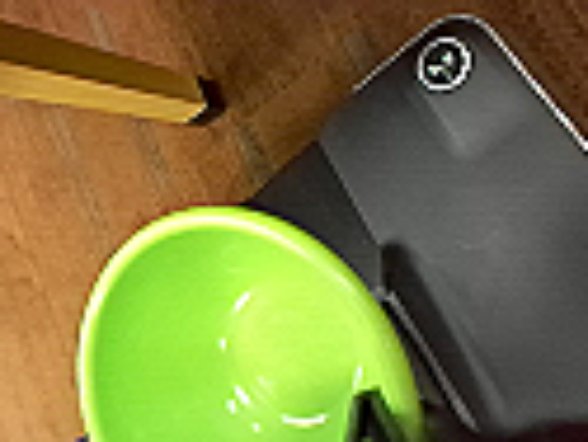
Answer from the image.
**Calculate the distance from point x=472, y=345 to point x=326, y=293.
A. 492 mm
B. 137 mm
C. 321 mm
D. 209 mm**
C. 321 mm

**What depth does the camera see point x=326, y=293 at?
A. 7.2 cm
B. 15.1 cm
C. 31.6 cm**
B. 15.1 cm

